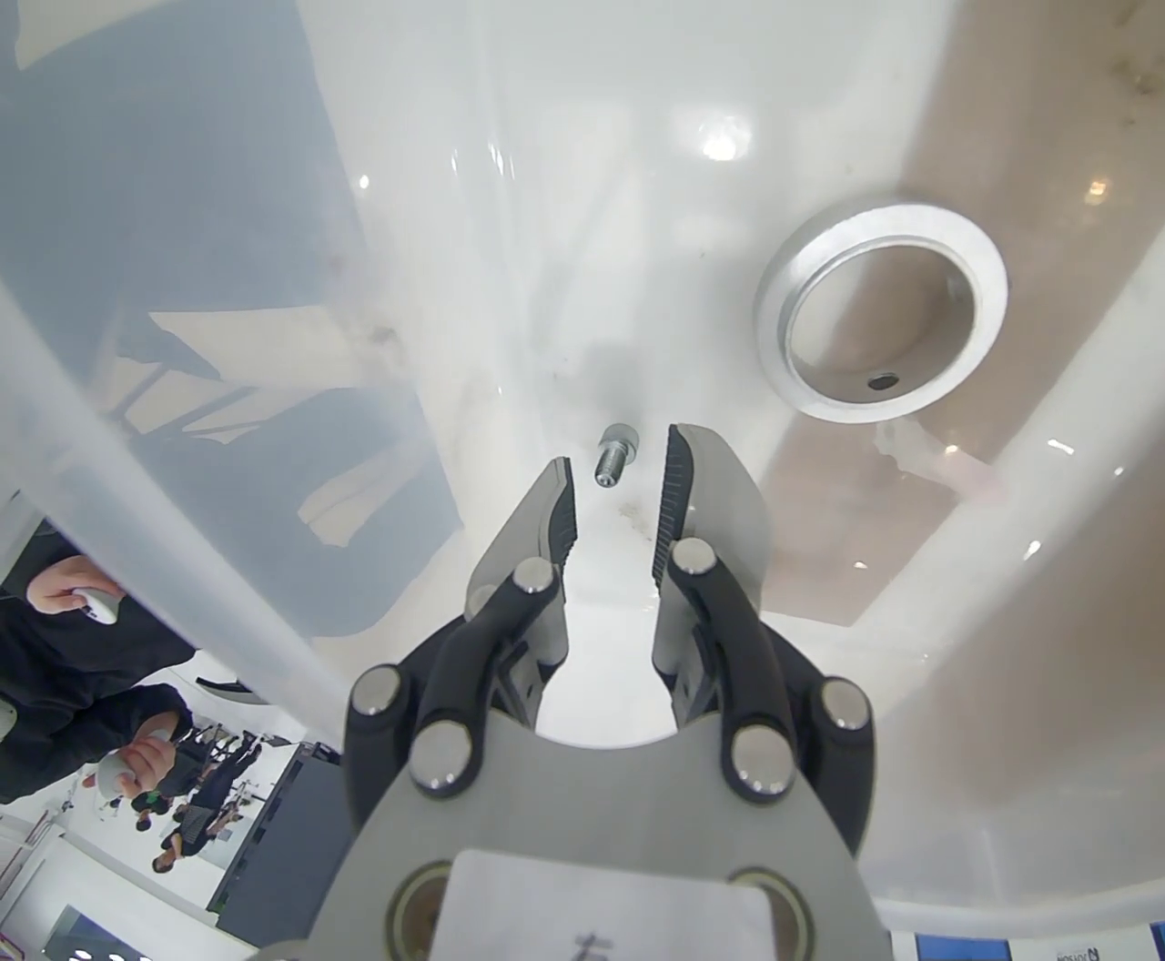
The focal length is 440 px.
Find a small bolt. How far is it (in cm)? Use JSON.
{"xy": [611, 454], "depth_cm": 13.7}
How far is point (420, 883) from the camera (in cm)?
4.7
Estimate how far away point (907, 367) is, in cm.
10.9
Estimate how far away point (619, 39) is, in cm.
8.0
